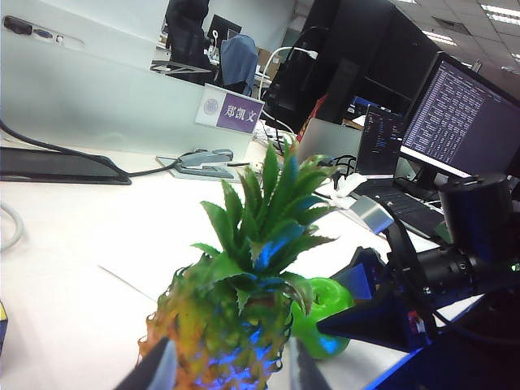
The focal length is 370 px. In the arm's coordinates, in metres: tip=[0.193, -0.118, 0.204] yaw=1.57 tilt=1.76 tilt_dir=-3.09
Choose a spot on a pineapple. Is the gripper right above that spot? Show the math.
Pineapple: pixel (228, 324)
Going straight down, the gripper lands: below the picture
Offset right in the picture ≈ 0.010 m
Offset up in the picture ≈ 0.117 m
Picture right, in the arm's axes = (cos(yaw), sin(yaw)) = (cos(1.57), sin(1.57)) = (0.001, 1.000)
Picture up, in the arm's axes = (-sin(yaw), cos(yaw)) = (-1.000, 0.001)
Move = offset right × picture right + offset up × picture up = 0.010 × (0.001, 1.000) + 0.117 × (-1.000, 0.001) = (-0.117, 0.010) m
Target = tip + move = (0.193, -0.118) + (-0.117, 0.010) = (0.076, -0.108) m
Distance to move = √((-0.117)² + 0.010²) = 0.117 m
Lined up (within 0.02 m)? 0.117 ≥ 0.02, so no
